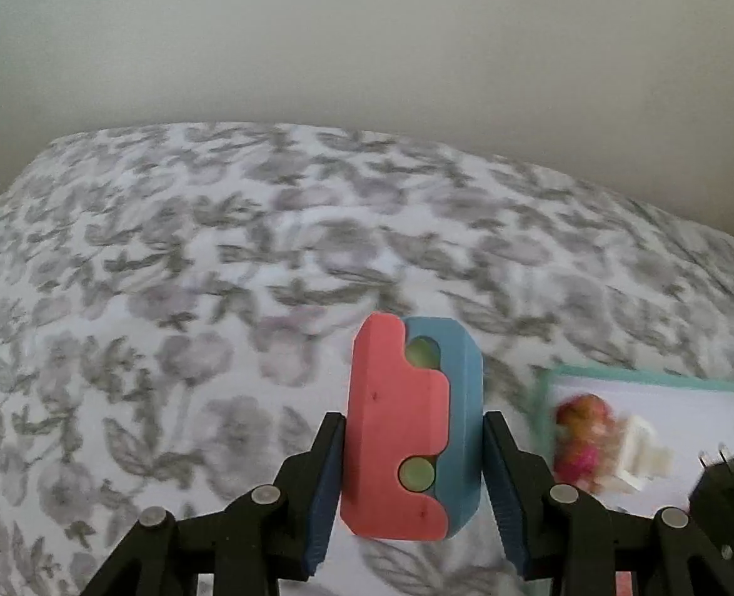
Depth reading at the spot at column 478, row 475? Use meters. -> 0.100 meters
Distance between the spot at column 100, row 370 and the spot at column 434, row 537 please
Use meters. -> 0.299 meters
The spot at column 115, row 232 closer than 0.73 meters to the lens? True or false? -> true
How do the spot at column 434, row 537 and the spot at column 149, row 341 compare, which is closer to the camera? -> the spot at column 434, row 537
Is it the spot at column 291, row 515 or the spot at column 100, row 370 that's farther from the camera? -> the spot at column 100, row 370
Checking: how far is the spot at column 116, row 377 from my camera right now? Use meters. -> 0.261 meters
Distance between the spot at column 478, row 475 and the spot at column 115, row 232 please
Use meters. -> 0.427 meters
